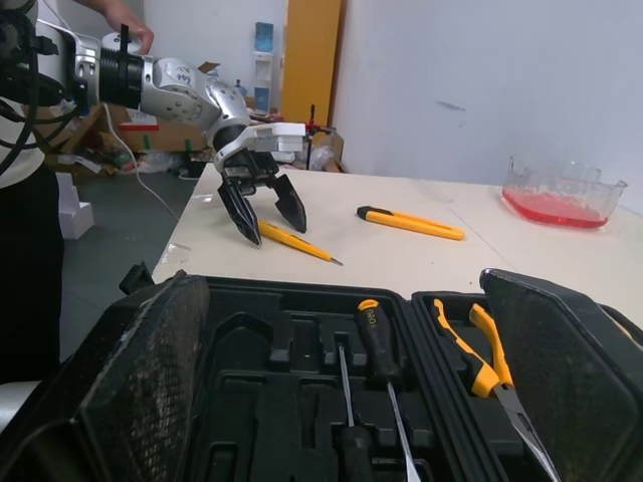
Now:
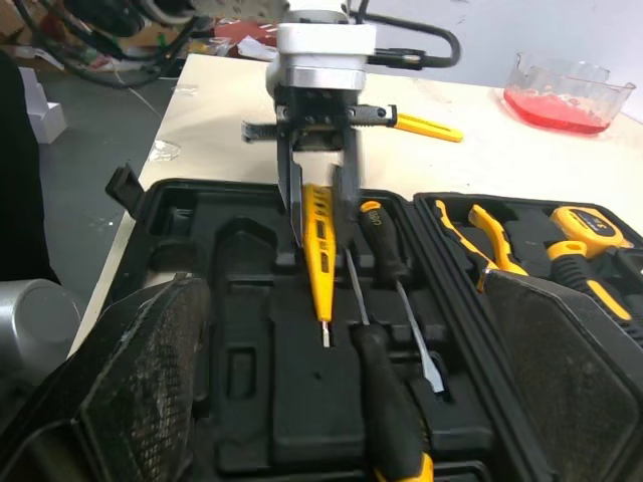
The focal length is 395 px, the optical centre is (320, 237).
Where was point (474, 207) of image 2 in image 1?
[474, 306]
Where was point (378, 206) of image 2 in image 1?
[375, 304]
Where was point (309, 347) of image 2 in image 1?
[289, 448]
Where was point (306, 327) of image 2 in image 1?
[289, 426]
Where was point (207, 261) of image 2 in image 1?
[202, 355]
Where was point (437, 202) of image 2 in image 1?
[435, 301]
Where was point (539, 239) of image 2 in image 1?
hidden
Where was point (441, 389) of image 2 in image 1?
out of view
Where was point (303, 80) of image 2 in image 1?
moved
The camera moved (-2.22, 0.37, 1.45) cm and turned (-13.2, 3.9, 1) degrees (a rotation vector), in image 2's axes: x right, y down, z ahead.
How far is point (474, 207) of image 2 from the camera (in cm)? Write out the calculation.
In image 1: (474, 306)
Lens distortion: small
Without the rotation = (474, 306) rotated by (13.2, -3.9, -1) degrees = (442, 211)
Shift in x = 442 − 474 = -32 px
Pixels from centre = 442 − 320 = 122 px
Depth = (focal length × move right − pixels from centre × move ahead) ÷ shift = (395 × (-2.22) − 122 × 1.45) ÷ (-32) = (-876.9 − 176.9) ÷ (-32) = -1053.8 ÷ (-32) = 32.9 cm
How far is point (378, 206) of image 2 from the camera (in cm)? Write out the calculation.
In image 1: (375, 304)
Lens distortion: small
Without the rotation = (375, 304) rotated by (13.2, -3.9, -1) degrees = (348, 211)
Shift in x = 348 − 378 = -30 px
Pixels from centre = 348 − 320 = 28 px
Depth = (focal length × move right − pixels from centre × move ahead) ÷ shift = (395 × (-2.22) − 28 × 1.45) ÷ (-30) = (-876.9 − 40.6) ÷ (-30) = -917.5 ÷ (-30) = 30.6 cm
